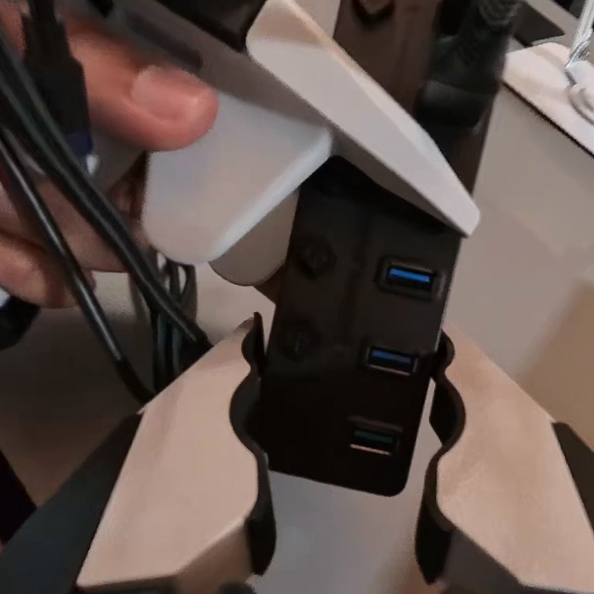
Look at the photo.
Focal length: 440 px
Which lies at a shorter distance from the camera: the spot at [341, 428] or the spot at [7, 43]? Answer in a sentence. Answer: The spot at [7, 43] is closer to the camera.
Estimate how far the spot at [345, 119] lies from the spot at [346, 44] in the physical scene. Answer in a sentence. Answer: It's about 0.035m.
With the spot at [346, 44] as zero, what's the depth of the spot at [550, 188]? Tell me briefly. Answer: About 0.227m.
At what distance from the camera does the spot at [345, 119] appear? Answer in a sentence. Answer: Its depth is about 0.101m.
depth from camera for the spot at [117, 472]
Tell me briefly. Answer: Close to 0.079m.
Work out how far the spot at [478, 421] is from the camera's viewpoint. Answer in a sentence. Answer: The camera is 0.084m from the spot at [478, 421].
